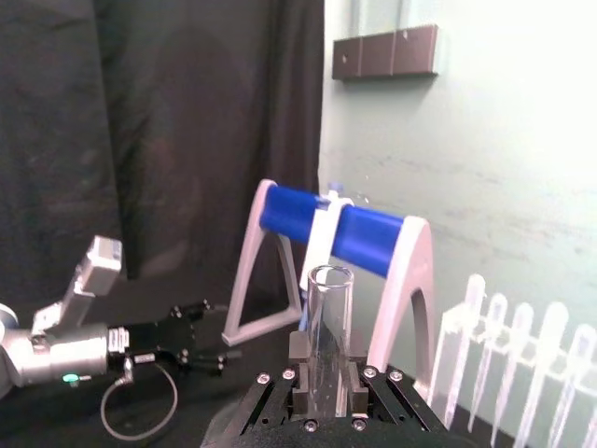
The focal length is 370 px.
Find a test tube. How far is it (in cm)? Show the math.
Location: (330, 282)
Endpoints: (308, 341), (349, 342)
Apparent span = sqrt((349 - 308)^2 + (342 - 341)^2) = 41 px
True span ≈ 1.5 cm
Distance = focal length * true span / apparent span = 370 * 1.5 / 41 = 13.5 cm
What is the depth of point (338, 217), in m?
0.456
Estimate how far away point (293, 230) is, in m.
0.534
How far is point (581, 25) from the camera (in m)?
0.564
